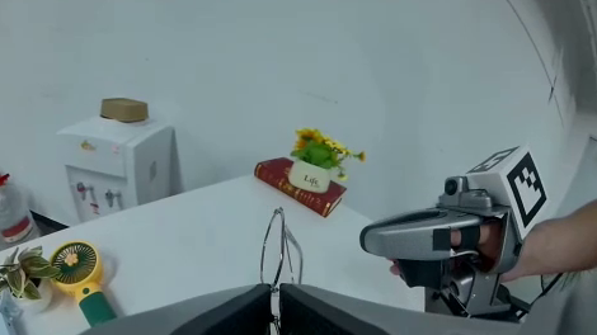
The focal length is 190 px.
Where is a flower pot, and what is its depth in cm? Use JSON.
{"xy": [309, 177], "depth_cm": 54.0}
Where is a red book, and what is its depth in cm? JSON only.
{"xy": [272, 173], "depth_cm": 61.4}
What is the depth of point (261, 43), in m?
0.584
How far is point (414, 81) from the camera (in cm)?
66.7
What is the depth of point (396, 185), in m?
0.918
